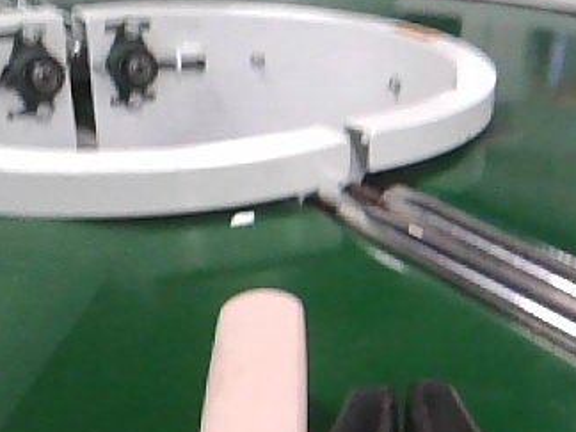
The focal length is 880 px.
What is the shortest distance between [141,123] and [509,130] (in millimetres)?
506

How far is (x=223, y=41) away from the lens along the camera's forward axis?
44.83 inches

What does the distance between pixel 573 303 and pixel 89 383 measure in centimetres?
27.6

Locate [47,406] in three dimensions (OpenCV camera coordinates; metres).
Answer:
(-0.111, 0.089, 0.429)

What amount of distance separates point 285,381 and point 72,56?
0.819m

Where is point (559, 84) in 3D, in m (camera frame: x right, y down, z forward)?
(0.313, -0.153, 0.995)

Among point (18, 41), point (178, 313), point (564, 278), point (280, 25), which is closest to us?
point (178, 313)

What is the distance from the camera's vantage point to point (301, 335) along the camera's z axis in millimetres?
382

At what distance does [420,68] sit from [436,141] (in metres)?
0.282

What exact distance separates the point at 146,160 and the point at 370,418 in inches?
20.84

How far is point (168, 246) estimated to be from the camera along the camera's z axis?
58.6 cm

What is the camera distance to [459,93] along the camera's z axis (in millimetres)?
792

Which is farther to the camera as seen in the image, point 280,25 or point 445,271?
point 280,25

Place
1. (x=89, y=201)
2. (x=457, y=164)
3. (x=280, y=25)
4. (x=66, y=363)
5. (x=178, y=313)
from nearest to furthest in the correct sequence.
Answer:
1. (x=66, y=363)
2. (x=178, y=313)
3. (x=89, y=201)
4. (x=457, y=164)
5. (x=280, y=25)

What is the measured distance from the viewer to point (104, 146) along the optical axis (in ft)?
3.741

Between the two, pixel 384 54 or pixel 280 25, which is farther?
pixel 280 25

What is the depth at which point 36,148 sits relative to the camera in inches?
42.55

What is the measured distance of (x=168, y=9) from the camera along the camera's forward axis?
1.141 meters

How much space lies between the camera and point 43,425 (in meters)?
0.416

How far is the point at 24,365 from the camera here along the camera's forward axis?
1.519ft

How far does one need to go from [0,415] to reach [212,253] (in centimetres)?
18.7

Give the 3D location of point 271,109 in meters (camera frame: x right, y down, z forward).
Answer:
(-0.020, -0.137, 1.141)

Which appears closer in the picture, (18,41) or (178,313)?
(178,313)
